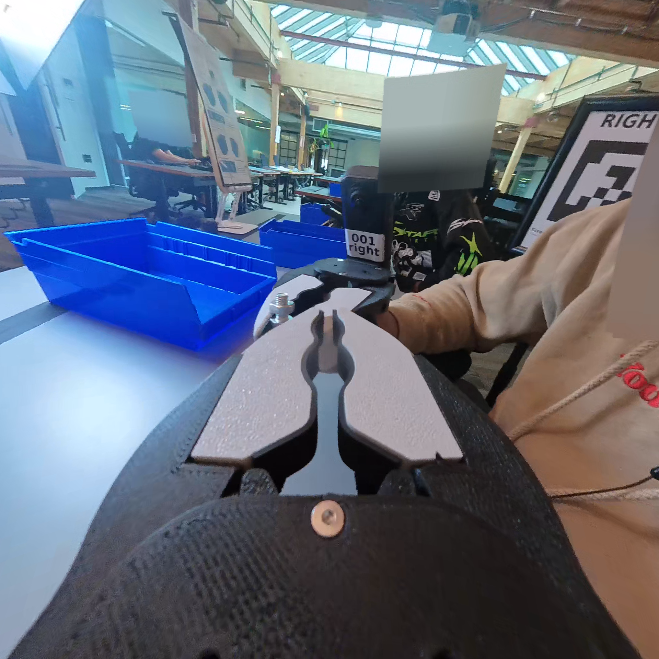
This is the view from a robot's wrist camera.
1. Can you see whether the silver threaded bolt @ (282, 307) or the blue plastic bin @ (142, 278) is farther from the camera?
the blue plastic bin
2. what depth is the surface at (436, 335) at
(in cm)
37.1cm
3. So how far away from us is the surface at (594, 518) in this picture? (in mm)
191mm
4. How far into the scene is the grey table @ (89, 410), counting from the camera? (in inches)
10.6in
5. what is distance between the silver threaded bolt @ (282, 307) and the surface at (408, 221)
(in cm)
99.5cm
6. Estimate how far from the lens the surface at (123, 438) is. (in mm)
250mm
